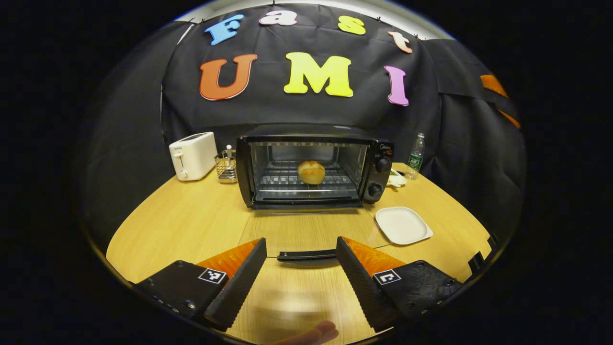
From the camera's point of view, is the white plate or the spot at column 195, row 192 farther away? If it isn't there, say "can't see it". spot at column 195, row 192
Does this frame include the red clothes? no
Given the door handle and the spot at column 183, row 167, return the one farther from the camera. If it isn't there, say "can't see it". spot at column 183, row 167
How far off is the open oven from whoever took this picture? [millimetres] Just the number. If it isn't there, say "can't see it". 356
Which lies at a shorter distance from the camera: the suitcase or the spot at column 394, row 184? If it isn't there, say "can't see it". can't see it
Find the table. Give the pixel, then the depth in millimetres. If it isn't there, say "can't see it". column 182, row 225, 252 mm
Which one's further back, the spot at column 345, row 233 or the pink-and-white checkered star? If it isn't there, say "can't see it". can't see it
